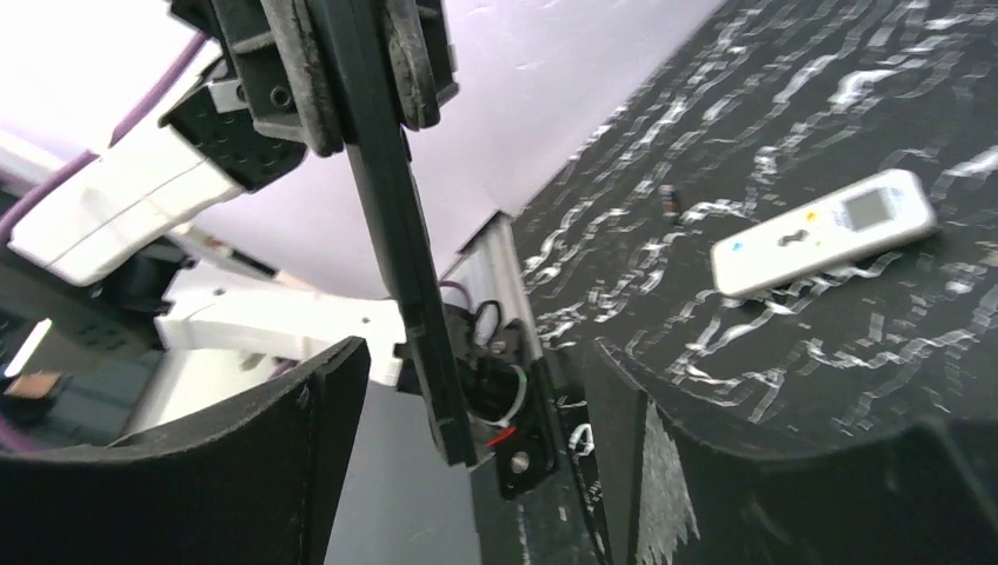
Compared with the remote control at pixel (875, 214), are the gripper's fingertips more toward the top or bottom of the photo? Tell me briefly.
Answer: The gripper's fingertips are closer to the bottom edge than the remote control at pixel (875, 214).
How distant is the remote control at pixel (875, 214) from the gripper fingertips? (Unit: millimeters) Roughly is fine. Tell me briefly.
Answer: Estimated at 302mm.
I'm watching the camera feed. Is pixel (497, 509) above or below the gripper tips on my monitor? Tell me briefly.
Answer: In the image, pixel (497, 509) is below the gripper tips.
